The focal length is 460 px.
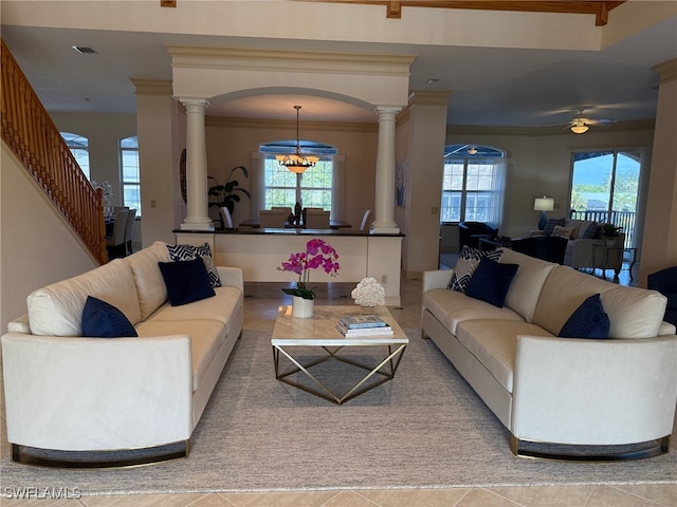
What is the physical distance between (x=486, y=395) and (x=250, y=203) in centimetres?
777

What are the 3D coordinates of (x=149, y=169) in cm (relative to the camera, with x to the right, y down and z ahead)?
(-266, -119, 645)

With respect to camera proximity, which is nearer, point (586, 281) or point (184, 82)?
point (586, 281)

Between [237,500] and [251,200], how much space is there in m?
8.13

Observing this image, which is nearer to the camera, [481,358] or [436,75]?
[481,358]

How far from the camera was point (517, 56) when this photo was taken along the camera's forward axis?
4.83 metres

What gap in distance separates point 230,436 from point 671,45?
5.15 metres

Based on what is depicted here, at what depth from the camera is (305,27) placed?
4.40 meters

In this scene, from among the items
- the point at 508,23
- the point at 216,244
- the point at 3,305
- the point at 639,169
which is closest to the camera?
the point at 3,305

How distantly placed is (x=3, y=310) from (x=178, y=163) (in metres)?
3.47

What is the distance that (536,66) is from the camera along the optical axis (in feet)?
16.9

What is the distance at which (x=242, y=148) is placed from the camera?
9.48 metres

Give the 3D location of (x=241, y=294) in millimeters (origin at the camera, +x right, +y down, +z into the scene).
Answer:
(-869, 366, 4102)

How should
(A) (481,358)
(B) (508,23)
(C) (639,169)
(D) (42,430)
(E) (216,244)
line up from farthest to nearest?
1. (C) (639,169)
2. (E) (216,244)
3. (B) (508,23)
4. (A) (481,358)
5. (D) (42,430)

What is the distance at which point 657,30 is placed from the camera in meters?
3.97

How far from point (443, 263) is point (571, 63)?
15.1 ft

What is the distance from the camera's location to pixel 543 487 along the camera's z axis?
2.17m

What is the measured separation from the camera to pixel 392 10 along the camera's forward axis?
4395mm

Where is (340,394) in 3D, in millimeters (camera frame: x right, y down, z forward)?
(11, 955, 3088)

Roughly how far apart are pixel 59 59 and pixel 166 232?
8.17 feet

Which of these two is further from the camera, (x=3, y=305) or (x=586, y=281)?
(x=3, y=305)

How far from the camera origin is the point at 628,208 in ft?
30.6

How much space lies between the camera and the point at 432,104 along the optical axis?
6.70 m
